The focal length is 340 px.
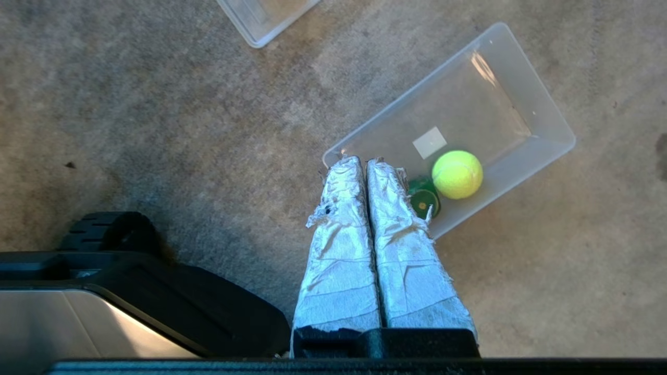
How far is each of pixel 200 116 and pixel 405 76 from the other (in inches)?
11.81

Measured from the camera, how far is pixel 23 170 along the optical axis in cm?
51.6

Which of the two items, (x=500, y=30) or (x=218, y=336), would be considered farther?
(x=500, y=30)

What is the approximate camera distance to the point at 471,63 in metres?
0.457

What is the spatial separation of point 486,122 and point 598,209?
8.81 inches

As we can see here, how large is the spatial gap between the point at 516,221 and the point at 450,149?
0.505 feet

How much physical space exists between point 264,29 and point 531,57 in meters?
0.367

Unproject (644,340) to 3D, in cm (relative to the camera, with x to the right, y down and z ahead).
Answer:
(51.2, 25.1, 54.9)

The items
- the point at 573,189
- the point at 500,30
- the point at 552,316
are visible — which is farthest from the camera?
the point at 552,316

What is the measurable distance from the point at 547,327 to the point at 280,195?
48.7 cm

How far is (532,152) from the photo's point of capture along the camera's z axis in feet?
1.483

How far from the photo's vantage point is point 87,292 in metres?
0.284

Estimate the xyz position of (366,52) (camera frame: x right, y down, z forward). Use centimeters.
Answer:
(4.4, -18.7, 46.0)

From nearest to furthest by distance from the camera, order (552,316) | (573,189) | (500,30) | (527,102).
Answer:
(500,30)
(527,102)
(573,189)
(552,316)

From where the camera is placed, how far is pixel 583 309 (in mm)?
539

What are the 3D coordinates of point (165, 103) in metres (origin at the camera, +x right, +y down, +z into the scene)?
(-0.245, -0.124, 0.486)

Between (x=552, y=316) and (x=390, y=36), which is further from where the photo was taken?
(x=552, y=316)

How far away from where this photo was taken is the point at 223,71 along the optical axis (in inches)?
18.61

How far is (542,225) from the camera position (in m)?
0.509

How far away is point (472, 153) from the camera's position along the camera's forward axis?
486mm

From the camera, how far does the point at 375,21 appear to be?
451mm

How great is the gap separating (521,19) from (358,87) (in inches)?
9.25

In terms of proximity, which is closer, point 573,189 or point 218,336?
point 218,336
